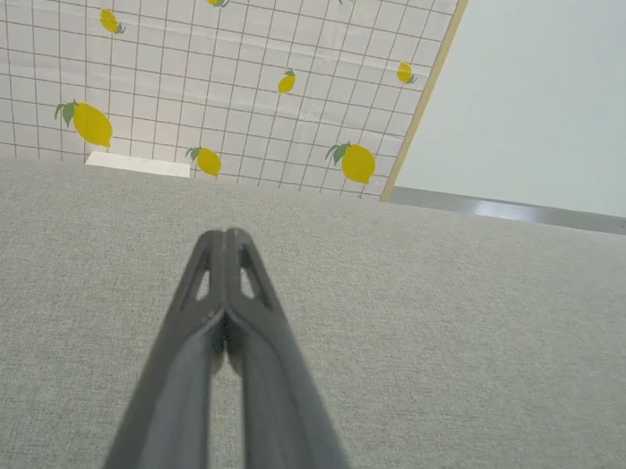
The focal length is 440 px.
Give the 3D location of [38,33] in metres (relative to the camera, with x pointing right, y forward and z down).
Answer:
(-0.511, 0.714, -0.384)

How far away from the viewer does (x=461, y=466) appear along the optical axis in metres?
0.247

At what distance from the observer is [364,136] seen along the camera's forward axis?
995 mm

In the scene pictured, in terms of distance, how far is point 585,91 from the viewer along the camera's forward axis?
1249 mm

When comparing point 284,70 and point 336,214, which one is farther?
point 284,70

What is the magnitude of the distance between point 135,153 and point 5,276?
2.296 feet

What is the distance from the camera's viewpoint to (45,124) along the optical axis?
0.815m

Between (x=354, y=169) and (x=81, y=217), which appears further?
(x=354, y=169)

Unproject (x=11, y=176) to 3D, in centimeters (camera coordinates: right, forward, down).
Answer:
(-27.9, 35.5, -5.4)

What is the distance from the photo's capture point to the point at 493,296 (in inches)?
15.25

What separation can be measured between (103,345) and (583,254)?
488 mm

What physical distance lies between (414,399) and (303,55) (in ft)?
2.454

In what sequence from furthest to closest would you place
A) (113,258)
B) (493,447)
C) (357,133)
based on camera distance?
(357,133) → (113,258) → (493,447)

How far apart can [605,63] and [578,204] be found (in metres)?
0.423

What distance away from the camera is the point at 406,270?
383 mm

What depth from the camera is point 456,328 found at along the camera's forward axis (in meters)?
0.337

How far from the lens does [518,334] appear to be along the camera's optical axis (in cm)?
35.2

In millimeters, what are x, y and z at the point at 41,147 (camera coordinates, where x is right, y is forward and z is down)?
(-583, 839, -191)

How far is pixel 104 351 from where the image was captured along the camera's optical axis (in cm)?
23.1

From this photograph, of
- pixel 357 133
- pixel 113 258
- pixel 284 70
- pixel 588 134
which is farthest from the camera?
pixel 588 134

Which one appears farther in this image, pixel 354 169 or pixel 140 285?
pixel 354 169

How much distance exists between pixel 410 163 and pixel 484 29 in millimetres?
355

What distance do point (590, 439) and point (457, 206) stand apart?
1126 mm
